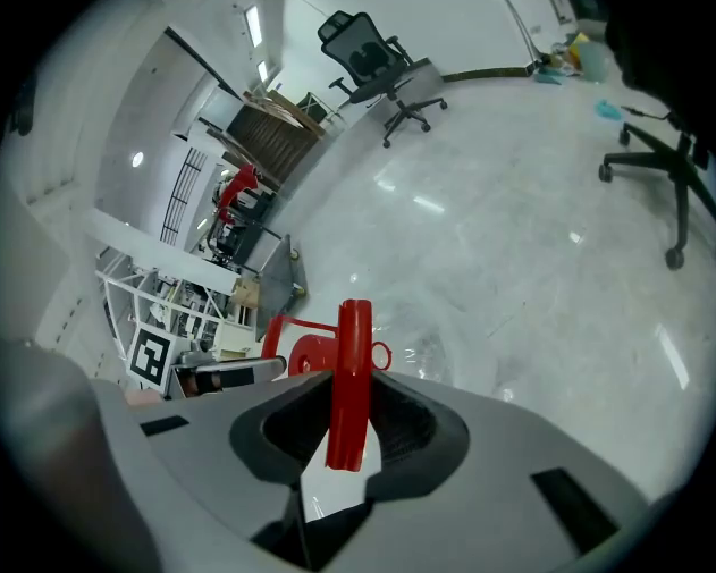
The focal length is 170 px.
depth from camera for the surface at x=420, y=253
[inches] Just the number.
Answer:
28.5
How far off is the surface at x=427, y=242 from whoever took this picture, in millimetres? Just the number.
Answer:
720
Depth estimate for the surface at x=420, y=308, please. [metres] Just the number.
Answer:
0.640
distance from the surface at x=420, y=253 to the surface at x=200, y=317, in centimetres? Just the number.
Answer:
230.6
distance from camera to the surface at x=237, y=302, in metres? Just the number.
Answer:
1.946
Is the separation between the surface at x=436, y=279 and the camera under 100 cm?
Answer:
Yes.
